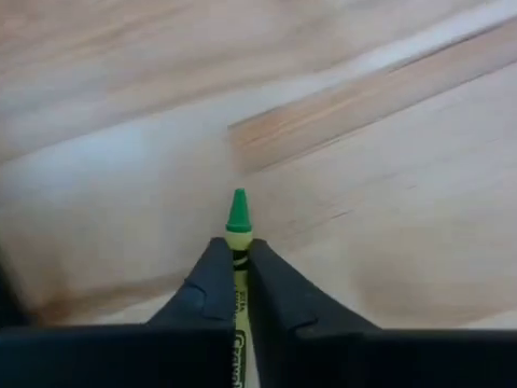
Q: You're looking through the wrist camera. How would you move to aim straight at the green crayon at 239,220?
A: left by 0.1 inches; up by 0.6 inches
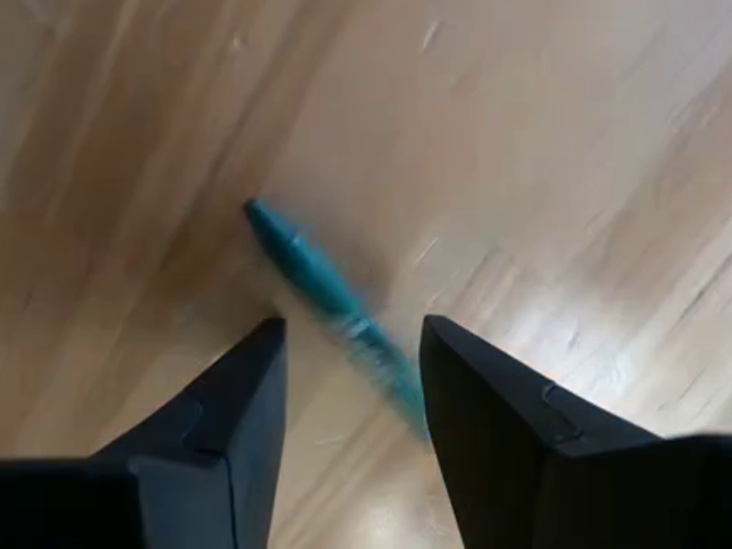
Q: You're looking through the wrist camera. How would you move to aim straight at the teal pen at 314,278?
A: left by 0.3 inches; up by 0.5 inches
